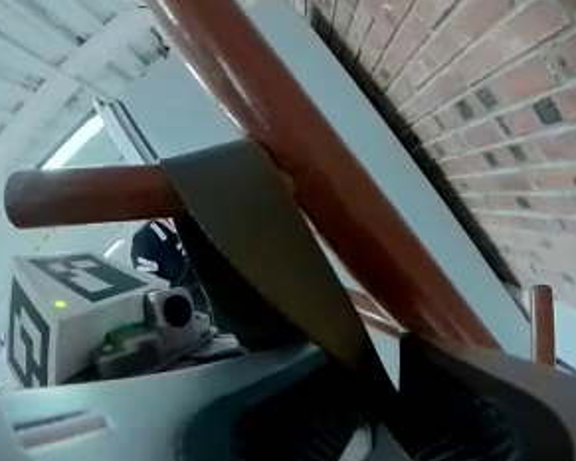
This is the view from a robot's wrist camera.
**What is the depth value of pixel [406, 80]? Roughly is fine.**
I'd say 57 cm.

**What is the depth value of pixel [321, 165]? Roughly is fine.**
I'd say 11 cm.

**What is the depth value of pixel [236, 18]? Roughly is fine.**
I'd say 11 cm.

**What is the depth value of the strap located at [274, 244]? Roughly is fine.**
I'd say 11 cm.

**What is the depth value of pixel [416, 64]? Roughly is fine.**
I'd say 50 cm.

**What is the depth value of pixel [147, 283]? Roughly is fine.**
I'd say 19 cm.

